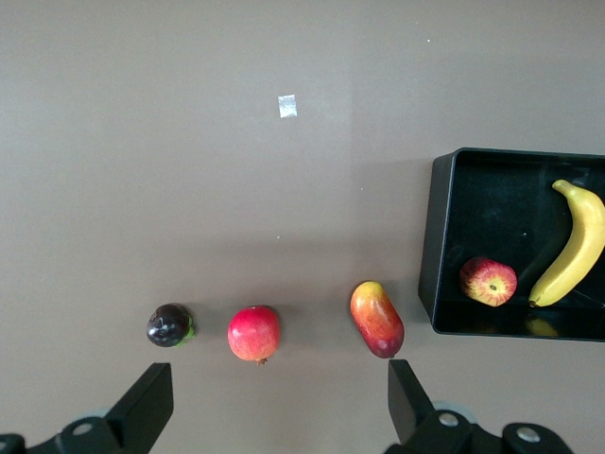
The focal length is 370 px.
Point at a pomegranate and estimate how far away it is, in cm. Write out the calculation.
Pixel: (252, 333)
Opposite edges: (253, 305), (253, 360)
Apparent size = 360 - 305 = 55 px
True size ≈ 7.8 cm
Distance = focal length * true size / apparent size = 370 * 7.8 / 55 = 52.5 cm
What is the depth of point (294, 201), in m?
0.549
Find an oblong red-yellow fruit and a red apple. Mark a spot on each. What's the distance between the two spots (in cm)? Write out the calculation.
Oblong red-yellow fruit: pixel (376, 319), depth ≈ 52.5 cm
Red apple: pixel (488, 281), depth ≈ 50.5 cm
Gap across the image ≈ 16.1 cm
Depth gap = 52.5 - 50.5 = 2.0 cm
Straight-line distance = sqrt(gap across the image^2 + depth gap^2) = sqrt(16.1^2 + 2.0^2) = 16.2 cm
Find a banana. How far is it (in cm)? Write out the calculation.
Pixel: (582, 250)
Opposite edges: (561, 298), (584, 188)
Apparent size = sqrt((584 - 561)^2 + (298 - 188)^2) = 112 px
True size ≈ 16.3 cm
Distance = focal length * true size / apparent size = 370 * 16.3 / 112 = 53.8 cm
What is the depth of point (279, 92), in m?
0.521
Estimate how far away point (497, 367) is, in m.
0.599
